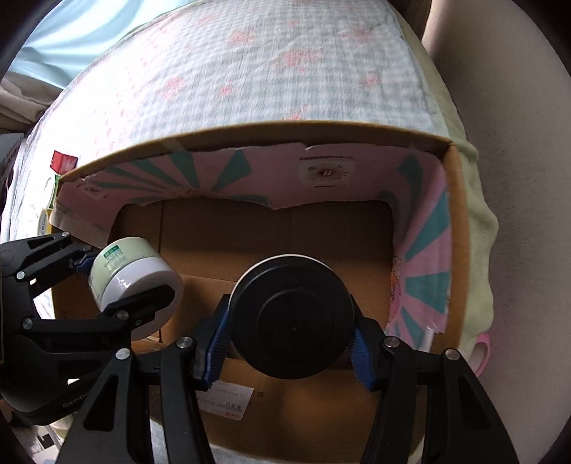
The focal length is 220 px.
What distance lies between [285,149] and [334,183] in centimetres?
4.9

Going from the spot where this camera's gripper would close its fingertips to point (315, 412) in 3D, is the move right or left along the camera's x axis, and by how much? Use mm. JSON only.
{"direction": "right", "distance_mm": 18}

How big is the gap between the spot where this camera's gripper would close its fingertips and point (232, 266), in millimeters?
75

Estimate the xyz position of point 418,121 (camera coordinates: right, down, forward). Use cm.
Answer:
(12.9, -11.9, 16.1)

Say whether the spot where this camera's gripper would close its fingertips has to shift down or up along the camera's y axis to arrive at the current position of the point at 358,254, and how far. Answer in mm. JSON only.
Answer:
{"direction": "up", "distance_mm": 28}

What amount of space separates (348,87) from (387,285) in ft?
0.645

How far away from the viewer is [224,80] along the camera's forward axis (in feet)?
0.658

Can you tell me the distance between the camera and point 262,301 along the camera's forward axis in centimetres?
8.0

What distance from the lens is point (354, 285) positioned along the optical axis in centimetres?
16.5

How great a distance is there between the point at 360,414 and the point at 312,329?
8.6cm

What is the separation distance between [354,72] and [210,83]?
17.0 centimetres

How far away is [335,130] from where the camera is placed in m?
0.081

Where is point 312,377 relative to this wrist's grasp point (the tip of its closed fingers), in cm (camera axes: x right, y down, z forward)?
(1.9, 6.4, 1.4)

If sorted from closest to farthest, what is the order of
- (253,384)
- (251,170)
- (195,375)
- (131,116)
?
(195,375)
(251,170)
(253,384)
(131,116)

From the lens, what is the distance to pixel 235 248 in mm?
185

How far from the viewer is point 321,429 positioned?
0.309ft

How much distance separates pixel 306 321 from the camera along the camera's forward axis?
8.0cm

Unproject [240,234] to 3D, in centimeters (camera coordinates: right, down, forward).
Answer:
(-3.9, -0.8, 18.5)

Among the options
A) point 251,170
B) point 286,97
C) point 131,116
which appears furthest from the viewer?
point 131,116

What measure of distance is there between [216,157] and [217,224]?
0.306 ft

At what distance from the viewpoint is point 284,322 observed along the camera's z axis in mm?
79

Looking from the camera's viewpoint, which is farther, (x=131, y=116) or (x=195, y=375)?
(x=131, y=116)

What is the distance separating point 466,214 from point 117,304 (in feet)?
0.584

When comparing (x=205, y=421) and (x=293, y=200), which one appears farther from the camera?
(x=293, y=200)

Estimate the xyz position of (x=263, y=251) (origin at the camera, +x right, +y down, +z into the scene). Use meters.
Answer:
(-0.018, 0.006, 0.181)

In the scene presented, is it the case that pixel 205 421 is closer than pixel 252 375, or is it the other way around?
pixel 205 421

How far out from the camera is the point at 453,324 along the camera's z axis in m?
0.068
